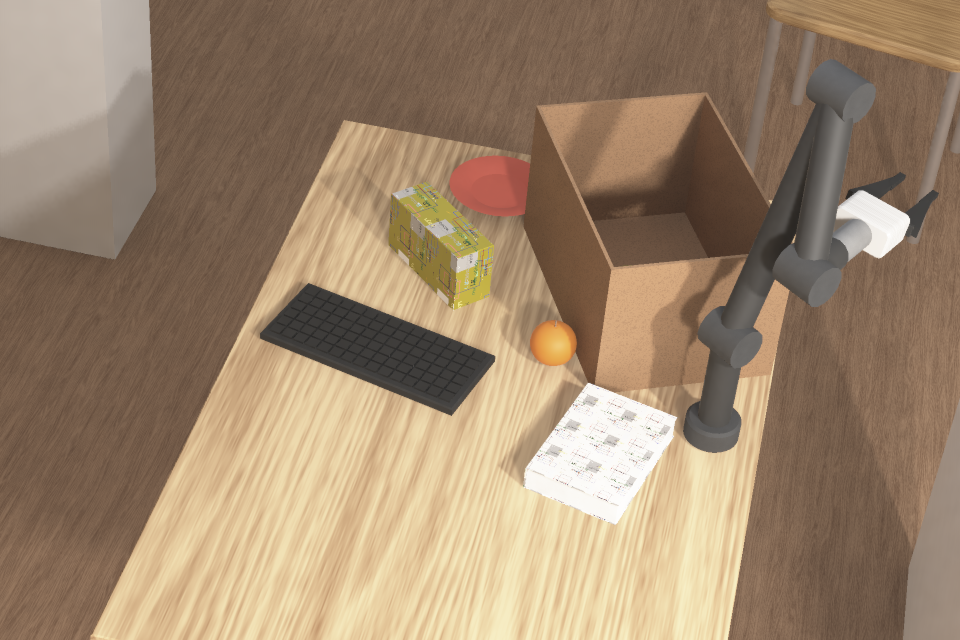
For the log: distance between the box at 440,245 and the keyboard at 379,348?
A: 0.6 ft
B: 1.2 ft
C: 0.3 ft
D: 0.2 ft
A
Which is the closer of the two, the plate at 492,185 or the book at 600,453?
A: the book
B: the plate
A
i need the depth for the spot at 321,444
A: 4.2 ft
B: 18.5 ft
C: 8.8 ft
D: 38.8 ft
C
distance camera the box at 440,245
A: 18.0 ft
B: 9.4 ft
B
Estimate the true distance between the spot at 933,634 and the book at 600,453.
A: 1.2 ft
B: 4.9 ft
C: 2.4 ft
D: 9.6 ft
C
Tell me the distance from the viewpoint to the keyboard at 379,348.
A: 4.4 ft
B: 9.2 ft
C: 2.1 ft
B
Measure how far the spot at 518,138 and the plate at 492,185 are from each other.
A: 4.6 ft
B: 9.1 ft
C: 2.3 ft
A
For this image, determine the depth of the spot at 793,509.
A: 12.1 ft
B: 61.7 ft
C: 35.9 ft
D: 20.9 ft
A
